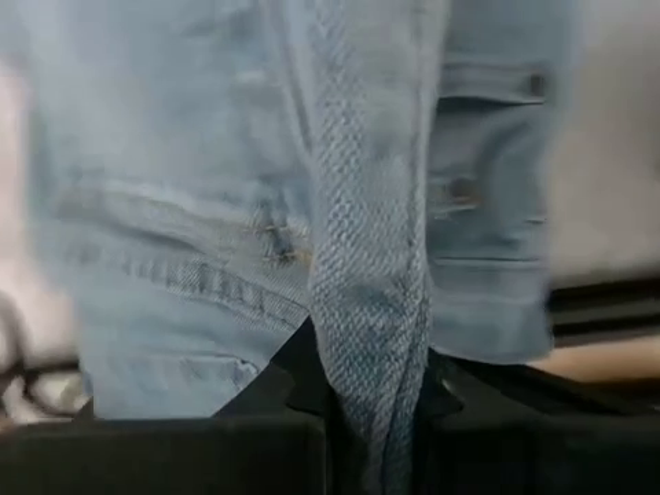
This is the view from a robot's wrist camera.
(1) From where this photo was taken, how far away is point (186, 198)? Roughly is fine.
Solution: Approx. 20 centimeters
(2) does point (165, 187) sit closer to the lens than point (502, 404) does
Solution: No
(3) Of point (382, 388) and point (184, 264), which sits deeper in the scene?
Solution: Point (184, 264)
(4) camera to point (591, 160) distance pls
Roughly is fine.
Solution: Approx. 18 centimeters
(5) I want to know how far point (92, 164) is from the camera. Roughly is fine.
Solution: Approx. 20 centimeters
